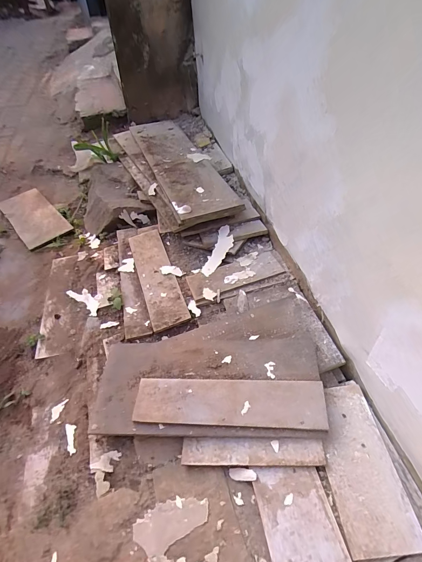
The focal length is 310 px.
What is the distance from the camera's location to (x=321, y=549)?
35.7 cm

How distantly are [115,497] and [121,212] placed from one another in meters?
0.62

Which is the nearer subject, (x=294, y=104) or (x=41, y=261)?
(x=294, y=104)

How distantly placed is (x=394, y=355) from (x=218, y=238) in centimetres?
42.7

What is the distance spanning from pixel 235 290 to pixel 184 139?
2.005ft

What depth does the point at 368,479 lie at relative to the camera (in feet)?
1.30

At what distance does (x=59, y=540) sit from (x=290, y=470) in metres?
0.32

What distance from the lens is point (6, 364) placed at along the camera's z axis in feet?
2.04

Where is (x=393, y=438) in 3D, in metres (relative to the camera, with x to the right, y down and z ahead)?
(0.257, 0.223, 0.439)

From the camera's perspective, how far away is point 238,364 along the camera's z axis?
504 millimetres

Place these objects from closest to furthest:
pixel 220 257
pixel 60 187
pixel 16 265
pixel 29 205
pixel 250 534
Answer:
pixel 250 534 < pixel 220 257 < pixel 16 265 < pixel 29 205 < pixel 60 187

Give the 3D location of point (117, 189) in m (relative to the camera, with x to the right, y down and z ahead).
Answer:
(-0.281, -0.276, 0.932)

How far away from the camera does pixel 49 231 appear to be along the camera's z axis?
0.91 metres

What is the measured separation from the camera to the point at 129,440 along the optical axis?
0.48 meters

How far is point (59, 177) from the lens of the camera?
1165 mm

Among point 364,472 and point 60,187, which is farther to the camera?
point 60,187

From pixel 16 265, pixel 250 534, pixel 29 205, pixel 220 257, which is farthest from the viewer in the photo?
pixel 29 205

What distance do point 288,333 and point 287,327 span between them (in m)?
0.01

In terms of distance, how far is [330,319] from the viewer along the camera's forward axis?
526 millimetres

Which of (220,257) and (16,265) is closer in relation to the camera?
(220,257)

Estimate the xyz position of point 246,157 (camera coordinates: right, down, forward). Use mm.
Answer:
(89, -306, 772)

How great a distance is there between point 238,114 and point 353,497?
29.56 inches

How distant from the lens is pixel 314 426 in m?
0.42
